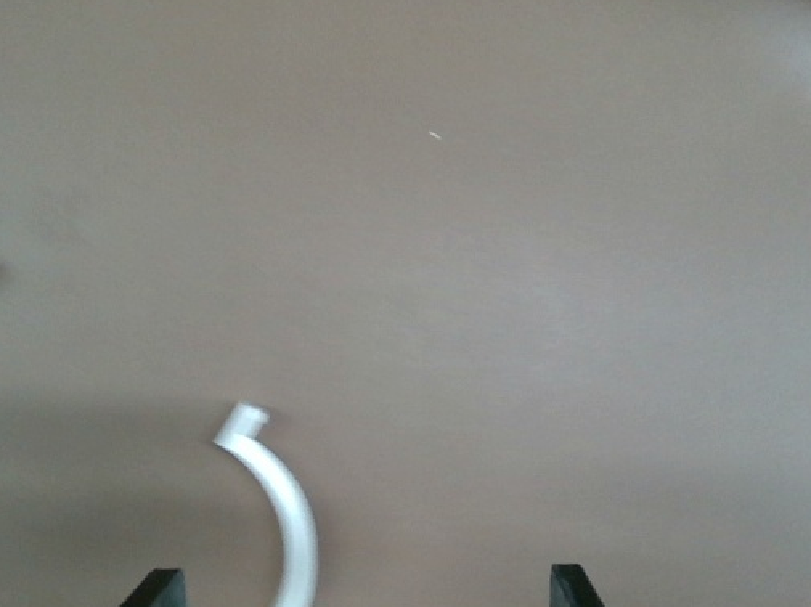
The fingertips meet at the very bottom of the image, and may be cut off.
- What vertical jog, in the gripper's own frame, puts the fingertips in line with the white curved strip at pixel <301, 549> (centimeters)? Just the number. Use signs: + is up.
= -6.7
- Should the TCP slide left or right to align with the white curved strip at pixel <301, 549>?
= left
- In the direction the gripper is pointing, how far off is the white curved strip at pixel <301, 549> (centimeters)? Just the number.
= 17.7
